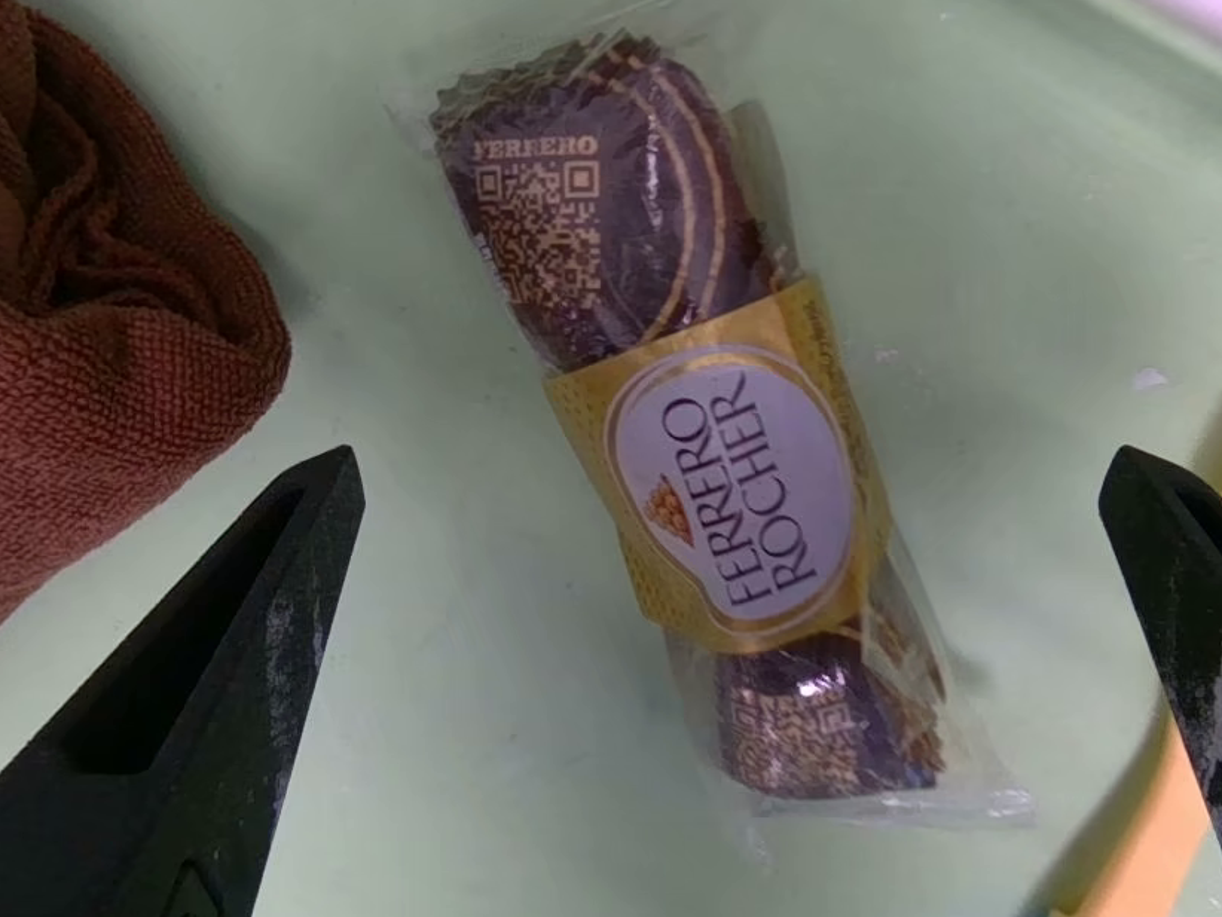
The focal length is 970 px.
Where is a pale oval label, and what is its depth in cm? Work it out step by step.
Pixel: (726, 451)
Opposite edges: (663, 360), (828, 596)
Apparent size = sqrt((828 - 663)**2 + (596 - 360)**2) = 288 px
Real size ~ 3.7 cm
Depth = focal length * real size / apparent size = 970 * 3.7 / 288 = 12.5 cm
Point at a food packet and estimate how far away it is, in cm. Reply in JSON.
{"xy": [659, 292], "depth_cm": 11.7}
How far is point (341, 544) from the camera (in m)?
0.112
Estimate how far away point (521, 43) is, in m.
0.142
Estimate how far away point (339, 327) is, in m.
0.159
